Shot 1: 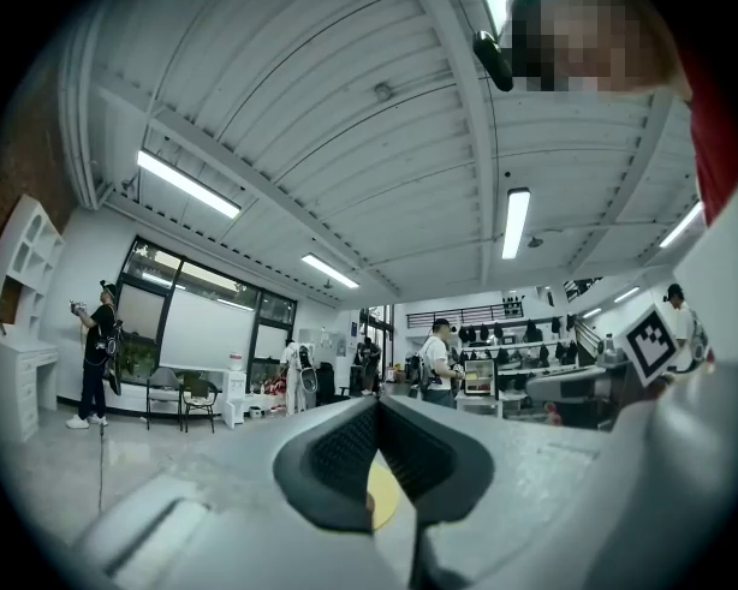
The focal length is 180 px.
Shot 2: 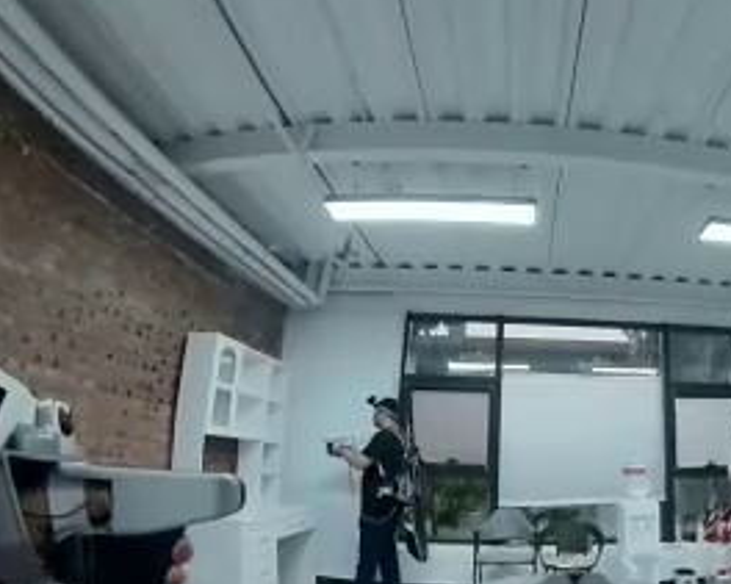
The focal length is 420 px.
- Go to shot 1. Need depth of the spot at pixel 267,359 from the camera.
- about 3.27 m
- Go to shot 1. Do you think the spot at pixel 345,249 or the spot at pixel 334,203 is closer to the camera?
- the spot at pixel 334,203
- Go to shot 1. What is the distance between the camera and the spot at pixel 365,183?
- about 1.60 m
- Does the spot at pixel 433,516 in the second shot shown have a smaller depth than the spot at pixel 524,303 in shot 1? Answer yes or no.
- yes
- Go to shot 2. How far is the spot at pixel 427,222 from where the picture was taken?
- about 3.12 m
